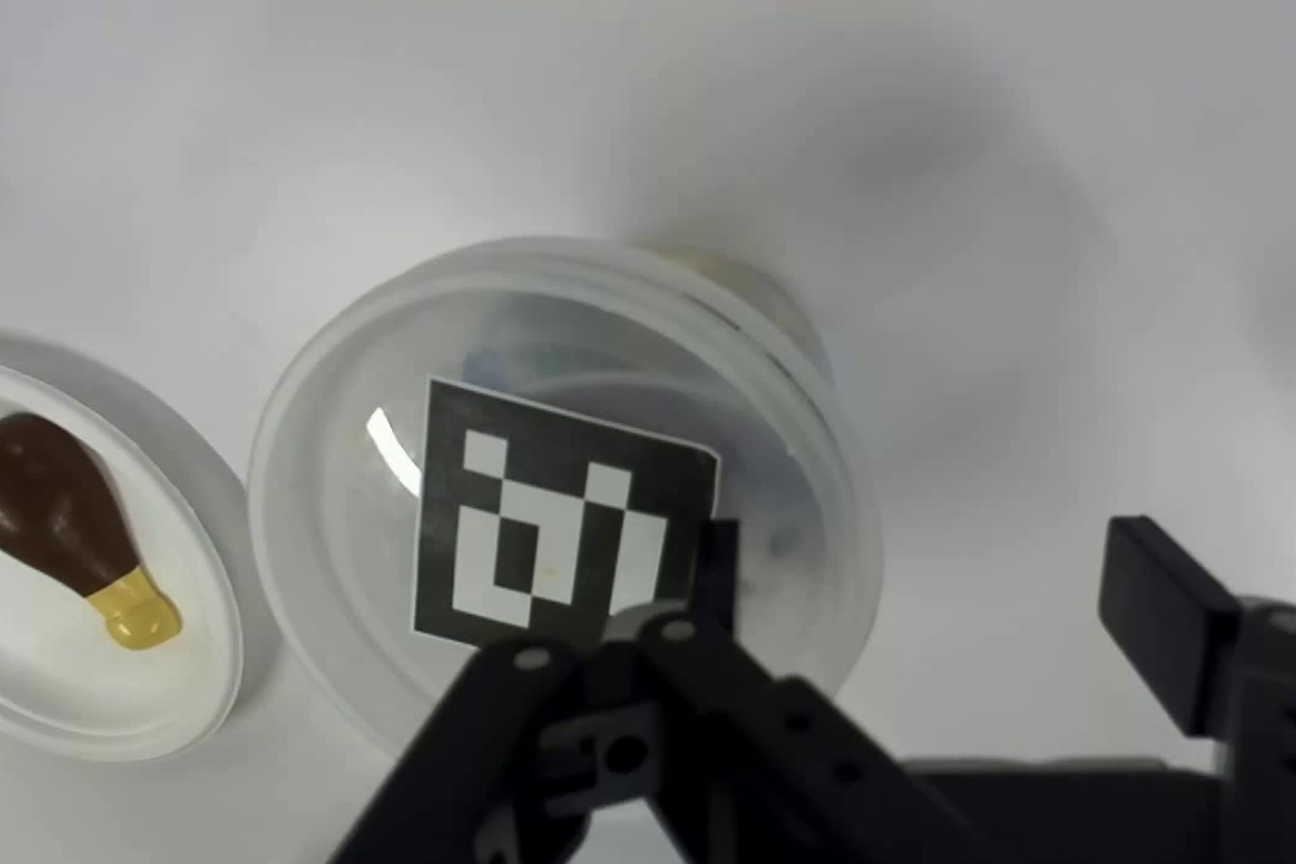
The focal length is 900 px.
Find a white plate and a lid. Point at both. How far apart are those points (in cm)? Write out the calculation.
White plate: at (97, 700), depth ≈ 32.3 cm
Lid: at (552, 401), depth ≈ 16.4 cm
Difference in the image plane ≈ 22.4 cm
Depth difference = 32.3 - 16.4 = 15.9 cm
Total distance = sqrt(difference in the image plane^2 + depth difference^2) = sqrt(22.4^2 + 15.9^2) = 27.5 cm
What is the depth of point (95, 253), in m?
0.258
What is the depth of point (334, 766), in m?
0.326
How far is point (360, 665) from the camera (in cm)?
18.9
